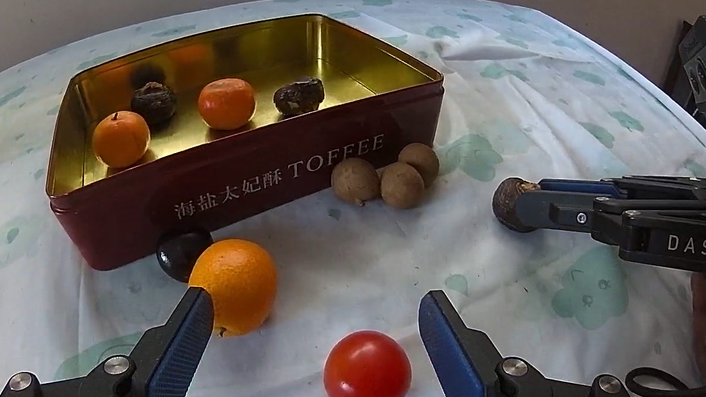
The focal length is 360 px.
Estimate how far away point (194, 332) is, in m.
0.09
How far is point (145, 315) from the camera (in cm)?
14.5
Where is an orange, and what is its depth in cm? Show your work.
Location: (237, 273)
Edges: (216, 243), (258, 326)
Apparent span = √((258 − 216)² + (326 − 243)²) = 93 px
Real span ≈ 3.7 cm
Distance from the camera = focal length × real span ÷ apparent span = 360 × 3.7 ÷ 93 = 14.3 cm
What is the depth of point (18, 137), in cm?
26.6
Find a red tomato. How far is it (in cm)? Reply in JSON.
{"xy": [366, 371], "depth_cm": 10.5}
